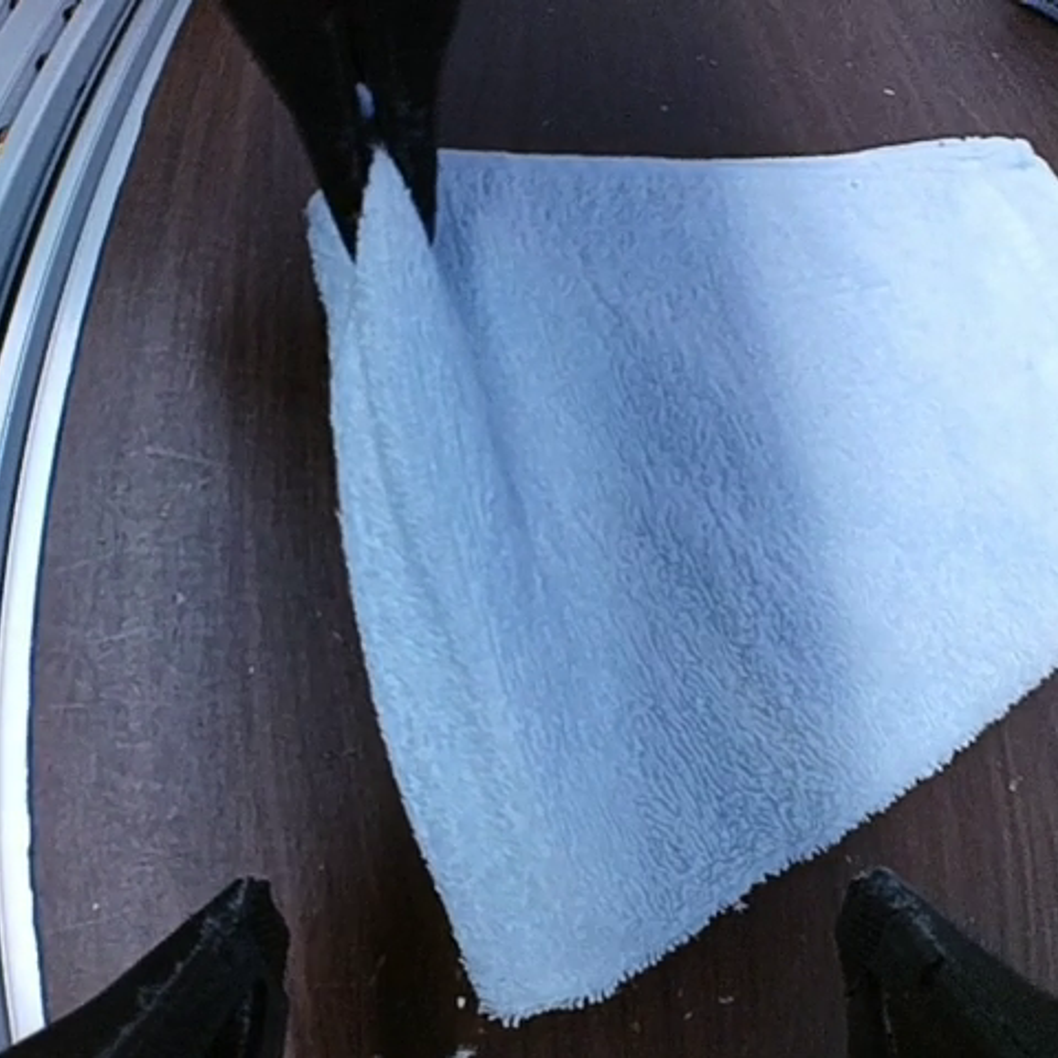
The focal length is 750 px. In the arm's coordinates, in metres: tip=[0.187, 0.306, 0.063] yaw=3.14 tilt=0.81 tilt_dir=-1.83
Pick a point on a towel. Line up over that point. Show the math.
Towel: at (754, 468)
Spot straight below the gripper: (499, 882)
Gap right in the picture ~ 0.063 m
Gap up in the picture ~ 0.095 m
Picture right, in the arm's axes = (cos(yaw), sin(yaw)) = (cos(3.14), sin(3.14)) = (-1.000, 0.002)
Picture up, in the arm's axes = (-sin(yaw), cos(yaw)) = (-0.002, -1.000)
Move = gap right * picture right + gap up * picture up = 0.063 * (-1.000, 0.002) + 0.095 * (-0.002, -1.000) = (-0.063, -0.095) m
Target = tip + move = (0.187, 0.306) + (-0.063, -0.095) = (0.124, 0.211) m
Length of the move = sqrt((-0.063)**2 + (-0.095)**2) = 0.114 m
Lined up before moving (within 0.02 m)? 0.114 >= 0.02, so no
